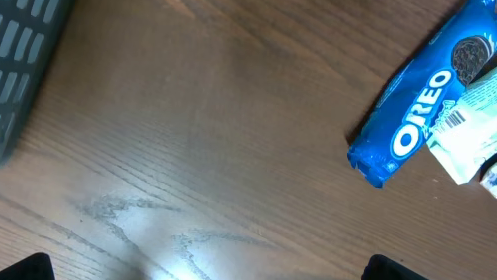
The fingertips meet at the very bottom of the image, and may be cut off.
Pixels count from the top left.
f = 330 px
the blue snack pack separation from fingertips: 0.29m.
the packet at (479, 128) left-right relation to gripper: Right.
the packet at (479, 128) along-axis offset from the jaw tips: 0.21m.
